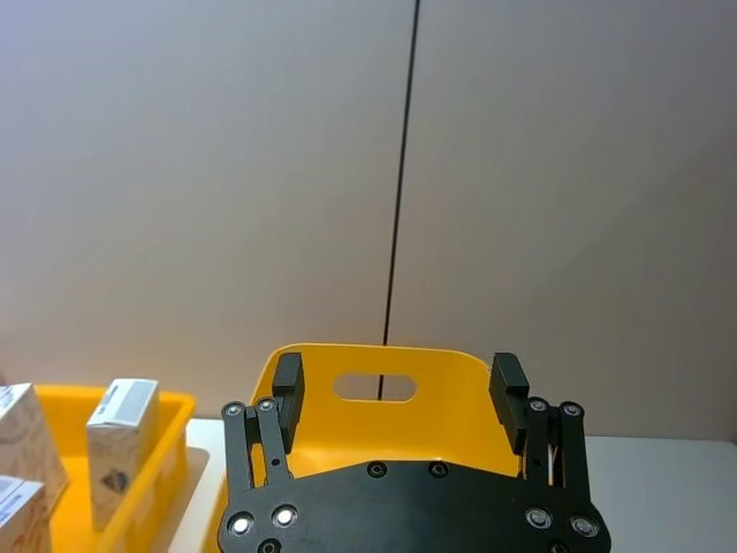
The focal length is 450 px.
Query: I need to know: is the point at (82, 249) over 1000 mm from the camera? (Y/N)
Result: N
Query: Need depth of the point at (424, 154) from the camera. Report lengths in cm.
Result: 42 cm
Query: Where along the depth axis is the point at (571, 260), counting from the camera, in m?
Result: 0.45 m
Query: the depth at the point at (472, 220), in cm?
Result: 44 cm
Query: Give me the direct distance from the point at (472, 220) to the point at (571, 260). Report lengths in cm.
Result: 11 cm
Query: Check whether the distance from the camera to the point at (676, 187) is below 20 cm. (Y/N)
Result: N
